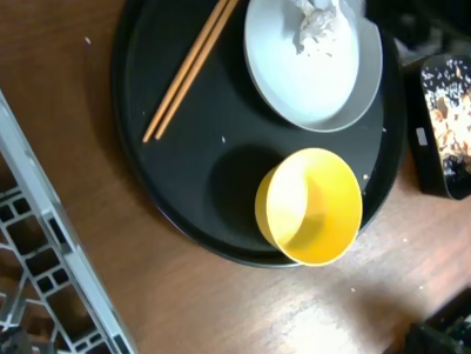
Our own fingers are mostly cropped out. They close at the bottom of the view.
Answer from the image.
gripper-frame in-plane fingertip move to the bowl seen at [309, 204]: Right by 103 millimetres, down by 115 millimetres
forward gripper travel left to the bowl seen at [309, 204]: 331 millimetres
